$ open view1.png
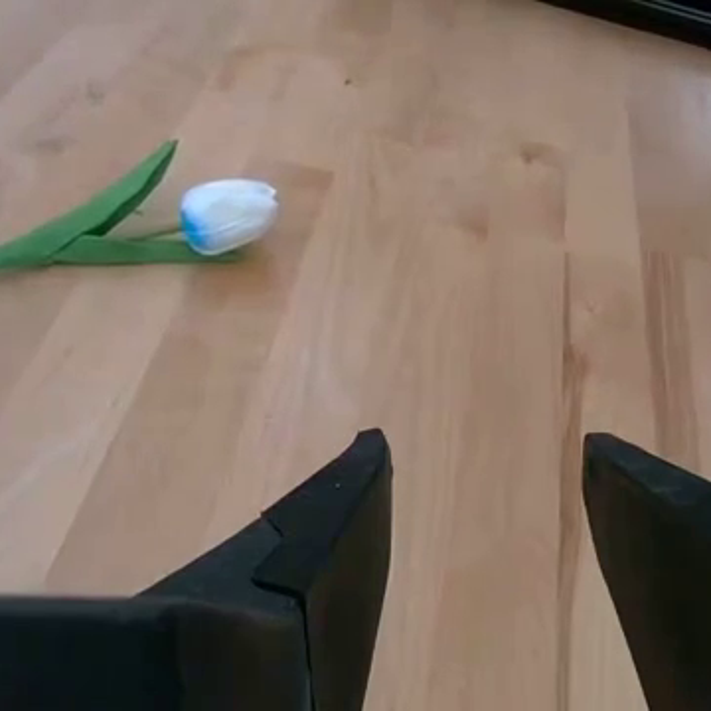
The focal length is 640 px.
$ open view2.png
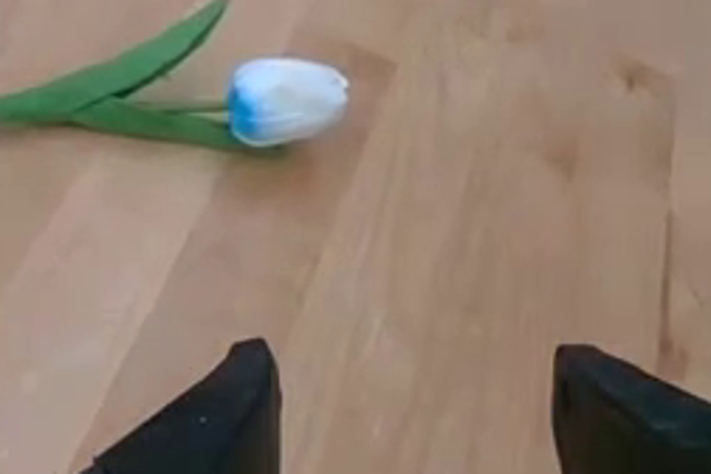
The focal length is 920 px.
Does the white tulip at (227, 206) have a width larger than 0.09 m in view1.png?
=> no
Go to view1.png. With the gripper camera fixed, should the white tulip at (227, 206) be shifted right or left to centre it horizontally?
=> right
